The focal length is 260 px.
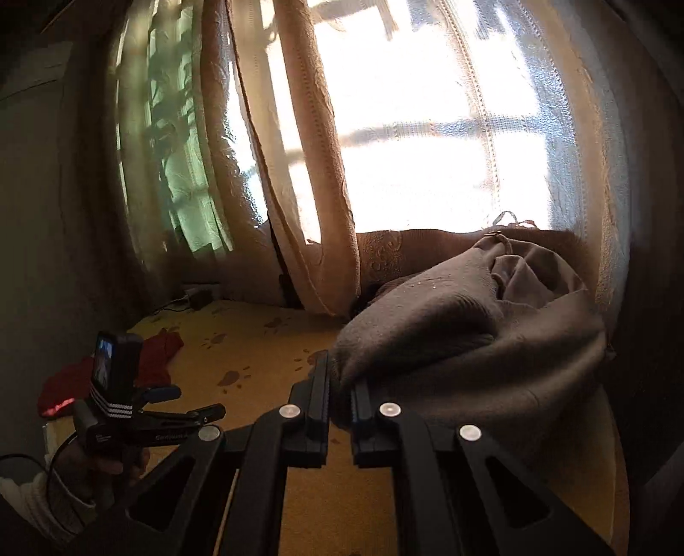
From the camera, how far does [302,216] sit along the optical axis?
509mm

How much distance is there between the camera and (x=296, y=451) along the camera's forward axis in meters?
0.06

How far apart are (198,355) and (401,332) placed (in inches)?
21.01

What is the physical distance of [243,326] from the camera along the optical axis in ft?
1.93

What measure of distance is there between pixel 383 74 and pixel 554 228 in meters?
0.39

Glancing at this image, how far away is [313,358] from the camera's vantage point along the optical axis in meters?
0.42

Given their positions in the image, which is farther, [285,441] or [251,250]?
[251,250]

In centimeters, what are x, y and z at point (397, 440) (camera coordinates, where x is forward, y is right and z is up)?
(6.3, 1.7, -4.1)

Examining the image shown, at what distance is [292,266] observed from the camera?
0.48 metres

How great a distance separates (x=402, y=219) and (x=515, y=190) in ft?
0.70

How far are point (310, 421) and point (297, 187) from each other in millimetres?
480

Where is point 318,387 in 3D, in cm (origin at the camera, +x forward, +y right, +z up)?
(8.7, -0.6, -3.3)

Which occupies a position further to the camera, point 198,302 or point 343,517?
point 198,302

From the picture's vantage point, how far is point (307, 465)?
6.2 centimetres

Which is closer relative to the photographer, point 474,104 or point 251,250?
point 474,104

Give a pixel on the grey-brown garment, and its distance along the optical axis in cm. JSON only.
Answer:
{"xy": [470, 341], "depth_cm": 10.3}

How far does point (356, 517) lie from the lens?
17.4 cm

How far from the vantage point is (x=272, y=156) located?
16.82 inches
